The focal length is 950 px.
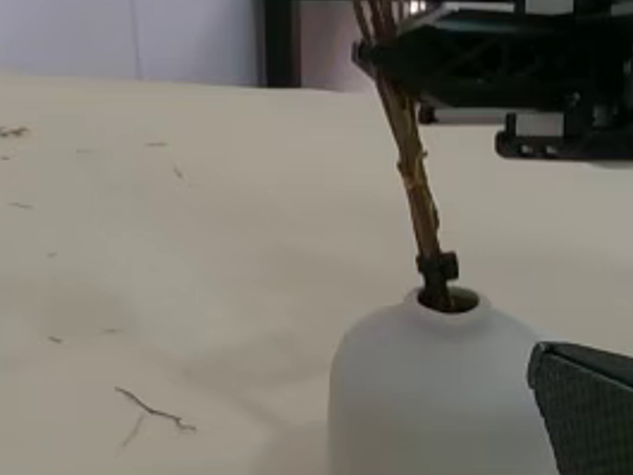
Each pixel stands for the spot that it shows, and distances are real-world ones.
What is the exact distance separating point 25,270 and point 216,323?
0.412 feet

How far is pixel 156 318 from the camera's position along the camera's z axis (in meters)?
0.448

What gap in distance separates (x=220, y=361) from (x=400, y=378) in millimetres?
162

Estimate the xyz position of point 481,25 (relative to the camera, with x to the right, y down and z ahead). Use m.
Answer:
(0.044, -0.058, 0.275)

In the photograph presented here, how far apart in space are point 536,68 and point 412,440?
11.0 cm

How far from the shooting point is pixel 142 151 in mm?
702

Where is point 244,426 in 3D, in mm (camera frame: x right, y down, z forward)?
(-28, 74, 366)

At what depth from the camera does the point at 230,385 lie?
394 mm

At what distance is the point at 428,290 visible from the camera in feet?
0.925

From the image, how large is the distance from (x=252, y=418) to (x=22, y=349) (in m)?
0.122

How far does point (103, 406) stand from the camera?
37.6 cm

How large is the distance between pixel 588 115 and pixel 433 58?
2.07 inches

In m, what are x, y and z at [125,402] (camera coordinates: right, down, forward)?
(-0.079, 0.068, 0.381)

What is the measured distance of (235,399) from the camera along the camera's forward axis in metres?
0.384

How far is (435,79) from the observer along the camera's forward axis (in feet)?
0.899

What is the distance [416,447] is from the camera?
10.32 inches

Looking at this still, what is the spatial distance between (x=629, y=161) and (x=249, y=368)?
0.178 m

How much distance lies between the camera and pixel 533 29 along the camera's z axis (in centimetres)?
28.0
